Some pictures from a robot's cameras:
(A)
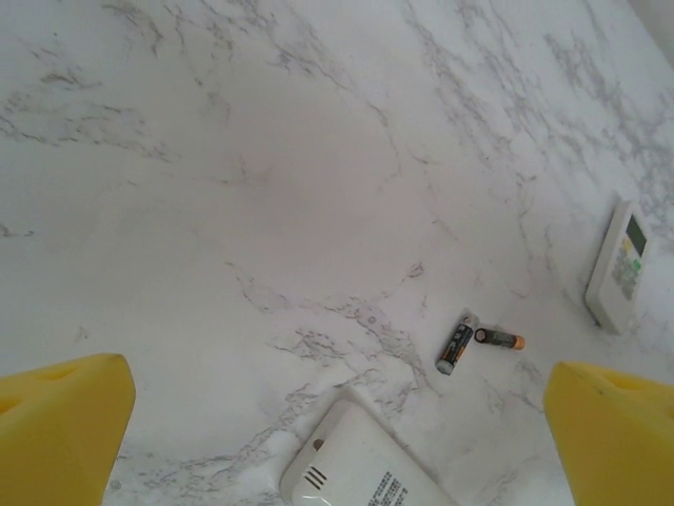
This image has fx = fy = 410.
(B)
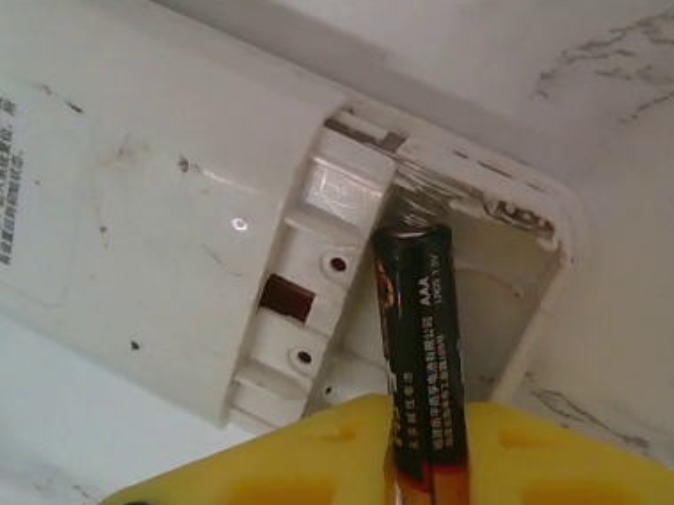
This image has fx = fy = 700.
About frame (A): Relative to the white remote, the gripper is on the left.
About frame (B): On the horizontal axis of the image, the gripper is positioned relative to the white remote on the right.
